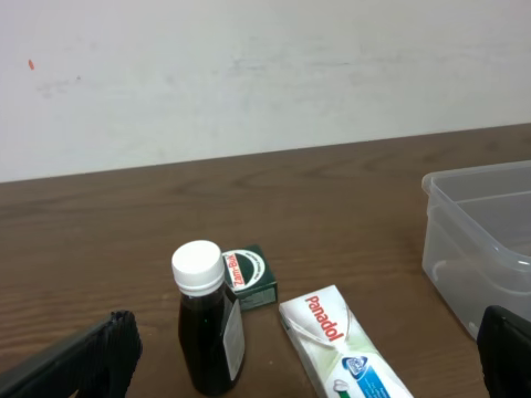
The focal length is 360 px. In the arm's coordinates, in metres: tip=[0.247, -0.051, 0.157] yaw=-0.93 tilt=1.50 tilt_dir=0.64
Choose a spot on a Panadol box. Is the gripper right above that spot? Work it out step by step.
Panadol box: pixel (331, 333)
Going straight down, the gripper lands: below the image
Gap right in the image: about 0.023 m
Gap up in the image: about 0.110 m
Image right, in the arm's axes = (cos(yaw), sin(yaw)) = (cos(-0.93), sin(-0.93)) = (0.598, -0.802)
Image up, in the arm's axes = (-sin(yaw), cos(yaw)) = (0.802, 0.598)
Move = gap right * image right + gap up * image up = 0.023 * (0.598, -0.802) + 0.110 * (0.802, 0.598) = (0.102, 0.047) m
New position = tip + move = (0.247, -0.051) + (0.102, 0.047) = (0.349, -0.004) m
Distance to move = sqrt(0.102^2 + 0.047^2) = 0.112 m
Lined up (within 0.02 m)? 0.112 >= 0.02, so no
